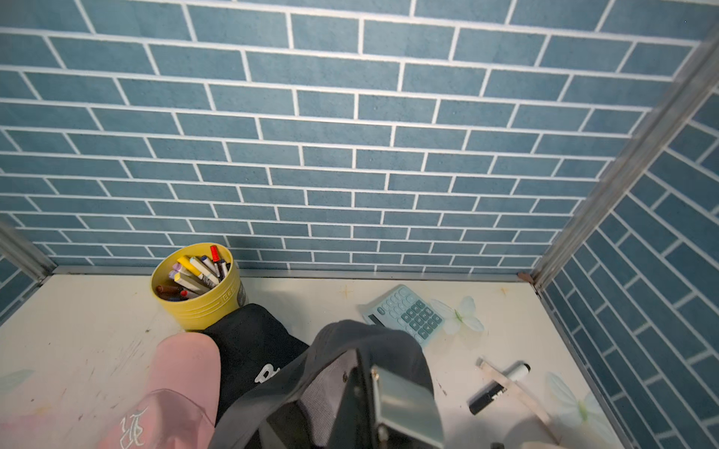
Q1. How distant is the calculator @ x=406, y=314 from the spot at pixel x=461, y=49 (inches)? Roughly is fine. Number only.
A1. 18

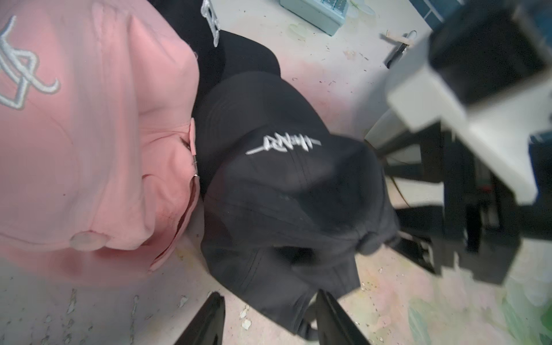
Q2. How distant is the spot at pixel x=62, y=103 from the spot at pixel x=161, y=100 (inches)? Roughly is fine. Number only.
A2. 2

